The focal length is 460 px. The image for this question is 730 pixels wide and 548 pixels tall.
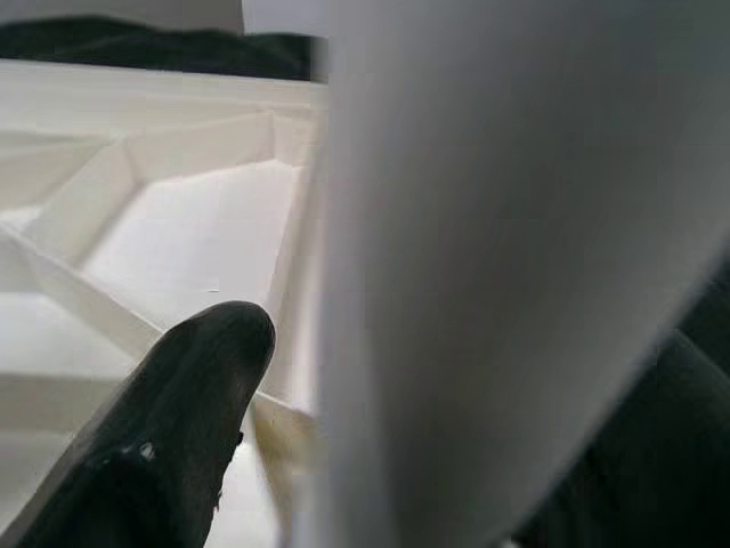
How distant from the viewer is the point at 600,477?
0.066 meters

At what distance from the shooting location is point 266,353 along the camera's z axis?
0.094 metres

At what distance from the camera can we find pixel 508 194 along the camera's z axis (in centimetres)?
9.0

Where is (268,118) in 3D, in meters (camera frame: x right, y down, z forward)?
(-0.069, -0.110, 0.334)

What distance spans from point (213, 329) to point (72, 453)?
2.6cm

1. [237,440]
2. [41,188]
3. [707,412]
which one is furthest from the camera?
[41,188]

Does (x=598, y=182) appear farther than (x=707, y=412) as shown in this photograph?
Yes

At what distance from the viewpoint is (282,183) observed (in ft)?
1.023

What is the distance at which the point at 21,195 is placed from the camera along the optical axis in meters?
0.258

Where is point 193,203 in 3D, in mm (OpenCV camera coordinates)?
(-105, -40, 282)

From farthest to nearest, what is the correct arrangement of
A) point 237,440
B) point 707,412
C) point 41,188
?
point 41,188, point 237,440, point 707,412

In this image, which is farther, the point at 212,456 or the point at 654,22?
the point at 654,22

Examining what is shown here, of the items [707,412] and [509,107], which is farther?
[509,107]

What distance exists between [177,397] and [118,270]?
19.6 cm

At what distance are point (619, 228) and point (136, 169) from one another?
284mm

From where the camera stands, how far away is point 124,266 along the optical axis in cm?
23.4

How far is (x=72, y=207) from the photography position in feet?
0.820

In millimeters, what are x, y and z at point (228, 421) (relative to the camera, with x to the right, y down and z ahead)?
(-22, 24, 73)

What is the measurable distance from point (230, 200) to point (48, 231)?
0.319 feet

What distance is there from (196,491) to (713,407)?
0.069m

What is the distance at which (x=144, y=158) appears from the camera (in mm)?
294

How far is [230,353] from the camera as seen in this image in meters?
0.077
